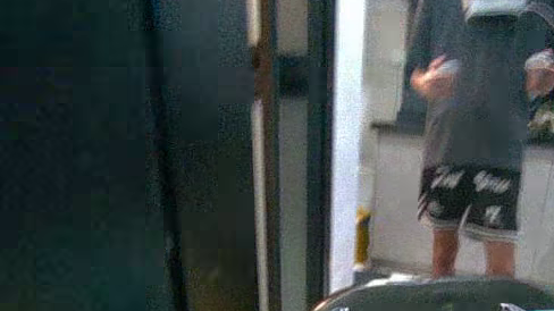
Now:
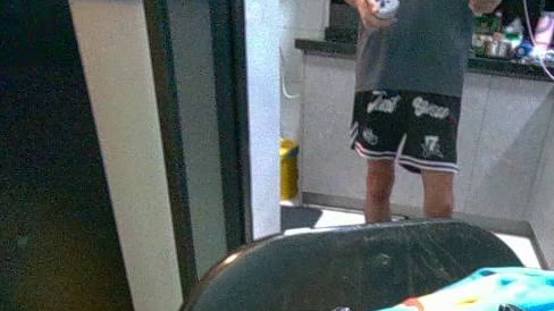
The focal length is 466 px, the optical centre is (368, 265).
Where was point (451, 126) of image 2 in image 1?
[511, 198]
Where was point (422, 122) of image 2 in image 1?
[485, 194]
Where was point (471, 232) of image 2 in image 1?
[526, 287]
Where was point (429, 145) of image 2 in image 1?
[491, 215]
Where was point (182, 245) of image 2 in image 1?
[270, 300]
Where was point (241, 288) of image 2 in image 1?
out of view
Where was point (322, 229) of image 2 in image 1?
[396, 281]
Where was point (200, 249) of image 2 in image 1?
[284, 303]
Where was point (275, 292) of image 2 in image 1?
out of view
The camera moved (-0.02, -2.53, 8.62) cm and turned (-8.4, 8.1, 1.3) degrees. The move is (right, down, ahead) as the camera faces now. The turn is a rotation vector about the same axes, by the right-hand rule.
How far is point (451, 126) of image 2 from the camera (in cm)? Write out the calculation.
In image 1: (511, 198)
Lens distortion: small
Without the rotation = (511, 198) rotated by (8.4, -8.1, -1.3) degrees = (442, 127)
Shift in x = 442 - 451 = -9 px, too small to triangulate
Estimated depth ≈ 116.9 cm
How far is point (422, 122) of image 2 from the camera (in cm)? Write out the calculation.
In image 1: (485, 194)
Lens distortion: small
Without the rotation = (485, 194) rotated by (8.4, -8.1, -1.3) degrees = (417, 123)
Shift in x = 417 - 422 = -5 px, too small to triangulate
Estimated depth ≈ 114.7 cm
